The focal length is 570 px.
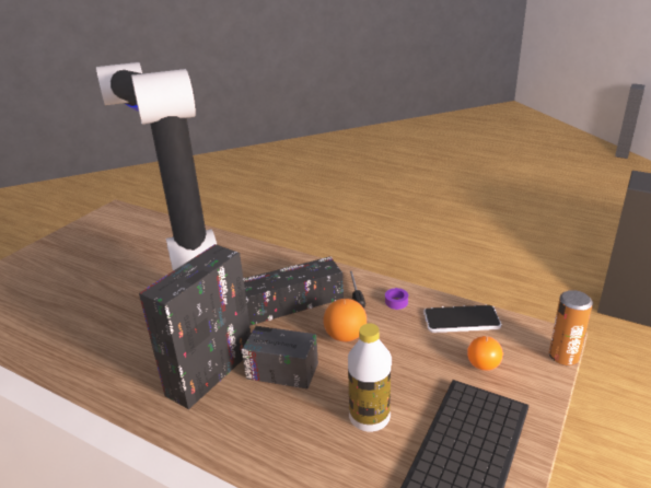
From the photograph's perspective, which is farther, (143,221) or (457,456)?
(143,221)

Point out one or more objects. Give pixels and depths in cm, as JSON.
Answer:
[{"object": "phone", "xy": [462, 318], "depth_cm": 112.3}, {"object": "box", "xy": [292, 289], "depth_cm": 114.5}, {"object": "keyboard", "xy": [457, 472], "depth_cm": 82.6}]

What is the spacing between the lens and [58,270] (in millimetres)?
1352

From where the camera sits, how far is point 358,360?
85.4cm

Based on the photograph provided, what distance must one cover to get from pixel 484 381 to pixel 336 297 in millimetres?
351

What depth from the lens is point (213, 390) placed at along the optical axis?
100.8 cm

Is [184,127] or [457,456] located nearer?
[457,456]

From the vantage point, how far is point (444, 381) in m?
0.996

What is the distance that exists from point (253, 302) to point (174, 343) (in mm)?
248

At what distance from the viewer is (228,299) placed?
97.9 cm

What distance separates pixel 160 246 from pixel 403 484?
2.836ft

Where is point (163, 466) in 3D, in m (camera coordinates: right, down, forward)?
(-0.107, 0.148, 0.391)

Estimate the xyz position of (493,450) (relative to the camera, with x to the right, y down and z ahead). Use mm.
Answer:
(252, 308, 854)

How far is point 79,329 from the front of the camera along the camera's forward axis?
1.165 meters

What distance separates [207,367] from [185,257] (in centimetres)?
22.0

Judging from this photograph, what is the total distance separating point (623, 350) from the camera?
1.969 meters

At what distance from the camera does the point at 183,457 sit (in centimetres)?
89.2

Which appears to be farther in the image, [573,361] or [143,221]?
[143,221]
